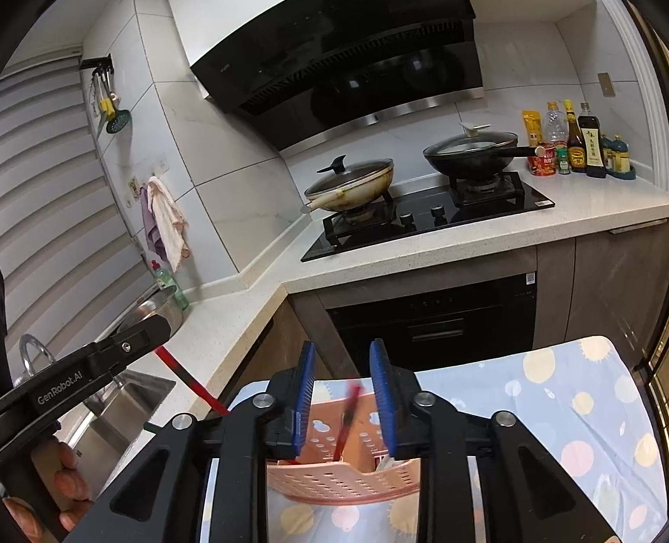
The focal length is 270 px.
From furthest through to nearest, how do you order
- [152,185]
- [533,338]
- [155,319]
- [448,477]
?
[152,185] > [533,338] > [155,319] > [448,477]

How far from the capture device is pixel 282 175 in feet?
3.702

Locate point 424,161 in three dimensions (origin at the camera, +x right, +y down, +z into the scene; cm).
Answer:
(36.5, -45.5, 100.1)

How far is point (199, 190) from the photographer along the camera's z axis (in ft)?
2.288

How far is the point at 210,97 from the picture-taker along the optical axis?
0.753 meters

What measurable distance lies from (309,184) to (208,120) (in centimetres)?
56.8

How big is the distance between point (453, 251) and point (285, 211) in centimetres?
74.5

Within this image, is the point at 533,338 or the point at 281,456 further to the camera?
the point at 533,338

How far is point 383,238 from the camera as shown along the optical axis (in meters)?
0.722

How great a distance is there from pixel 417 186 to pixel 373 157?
0.220 meters

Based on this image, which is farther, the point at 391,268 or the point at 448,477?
the point at 391,268

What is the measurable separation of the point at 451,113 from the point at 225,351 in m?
1.111

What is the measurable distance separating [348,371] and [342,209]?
1.812ft

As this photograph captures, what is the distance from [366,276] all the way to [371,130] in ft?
2.254

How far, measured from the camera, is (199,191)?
2.285 feet

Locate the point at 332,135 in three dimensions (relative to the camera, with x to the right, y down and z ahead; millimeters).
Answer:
(-9, -558, 1007)

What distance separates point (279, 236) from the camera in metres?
1.024

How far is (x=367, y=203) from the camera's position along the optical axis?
33.02 inches

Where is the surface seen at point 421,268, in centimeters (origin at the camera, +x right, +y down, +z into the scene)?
(20.5, -0.7, 61.8)

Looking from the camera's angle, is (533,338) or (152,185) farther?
(152,185)

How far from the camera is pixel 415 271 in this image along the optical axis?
0.626 metres

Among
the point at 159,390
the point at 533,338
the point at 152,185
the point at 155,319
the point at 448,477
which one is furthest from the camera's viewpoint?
the point at 152,185

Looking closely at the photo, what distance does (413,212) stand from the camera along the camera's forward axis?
0.814 meters
